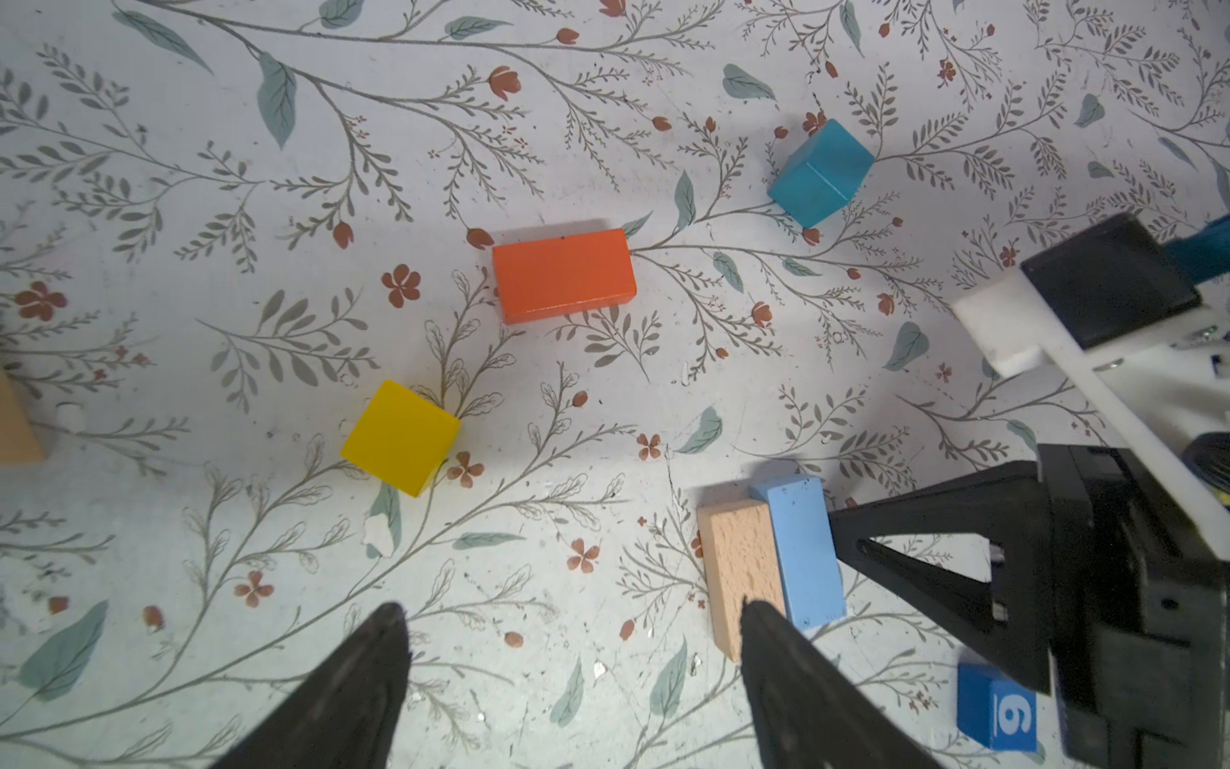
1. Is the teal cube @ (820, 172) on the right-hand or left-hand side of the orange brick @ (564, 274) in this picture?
Right
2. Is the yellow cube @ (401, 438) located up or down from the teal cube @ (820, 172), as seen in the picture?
Down
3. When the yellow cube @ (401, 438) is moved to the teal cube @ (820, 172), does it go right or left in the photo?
Right
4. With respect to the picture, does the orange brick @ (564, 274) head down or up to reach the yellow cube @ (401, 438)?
Down
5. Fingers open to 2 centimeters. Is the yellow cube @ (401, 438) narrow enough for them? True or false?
False
